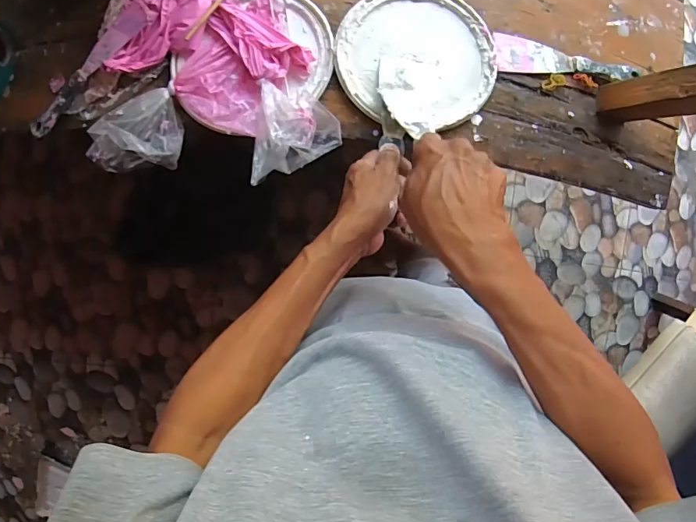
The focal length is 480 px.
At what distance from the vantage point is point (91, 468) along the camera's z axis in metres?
0.24

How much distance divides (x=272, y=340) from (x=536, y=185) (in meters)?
1.12

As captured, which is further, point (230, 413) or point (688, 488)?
point (688, 488)

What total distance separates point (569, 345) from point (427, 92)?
1.099 feet

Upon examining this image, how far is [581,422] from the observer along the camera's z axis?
0.28m

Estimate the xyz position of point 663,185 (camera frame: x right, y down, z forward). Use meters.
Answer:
(0.423, -0.123, 0.549)

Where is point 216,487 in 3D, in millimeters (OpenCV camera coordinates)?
(-72, 117, 229)

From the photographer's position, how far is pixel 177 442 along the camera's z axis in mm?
310

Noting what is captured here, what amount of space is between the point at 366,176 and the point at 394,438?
246 millimetres

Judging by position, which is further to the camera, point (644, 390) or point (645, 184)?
point (644, 390)

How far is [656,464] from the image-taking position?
256 millimetres

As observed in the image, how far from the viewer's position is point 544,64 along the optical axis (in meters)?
0.52

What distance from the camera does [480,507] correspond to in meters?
0.20

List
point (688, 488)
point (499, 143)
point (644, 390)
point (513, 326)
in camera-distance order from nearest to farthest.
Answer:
point (513, 326) → point (499, 143) → point (688, 488) → point (644, 390)

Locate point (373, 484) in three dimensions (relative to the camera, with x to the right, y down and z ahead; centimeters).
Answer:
(1.3, 12.2, 24.3)

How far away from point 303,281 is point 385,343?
3.99 inches

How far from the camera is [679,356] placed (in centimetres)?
95.4

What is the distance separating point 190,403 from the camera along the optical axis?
1.060ft

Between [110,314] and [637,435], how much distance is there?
134.8 cm

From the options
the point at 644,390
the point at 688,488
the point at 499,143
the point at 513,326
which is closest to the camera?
the point at 513,326

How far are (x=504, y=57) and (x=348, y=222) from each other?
0.988 ft

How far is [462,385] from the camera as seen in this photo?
29.6 cm

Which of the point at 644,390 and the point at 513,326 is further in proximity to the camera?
the point at 644,390
